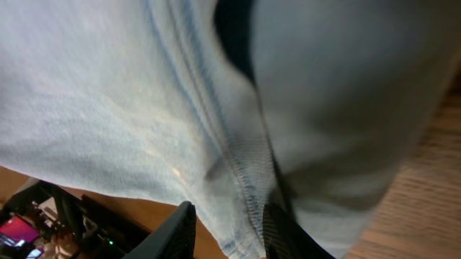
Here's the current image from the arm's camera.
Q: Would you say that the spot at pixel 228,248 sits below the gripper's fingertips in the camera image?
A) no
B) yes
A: B
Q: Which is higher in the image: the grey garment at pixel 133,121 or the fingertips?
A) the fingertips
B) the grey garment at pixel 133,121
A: B
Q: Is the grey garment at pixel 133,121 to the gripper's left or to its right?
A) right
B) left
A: B
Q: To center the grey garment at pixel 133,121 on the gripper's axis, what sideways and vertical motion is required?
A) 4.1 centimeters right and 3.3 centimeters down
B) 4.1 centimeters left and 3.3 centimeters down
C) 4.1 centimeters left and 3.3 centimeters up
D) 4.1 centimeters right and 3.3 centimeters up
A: C
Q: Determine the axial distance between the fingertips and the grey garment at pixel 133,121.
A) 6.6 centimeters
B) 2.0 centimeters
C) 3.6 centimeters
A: B
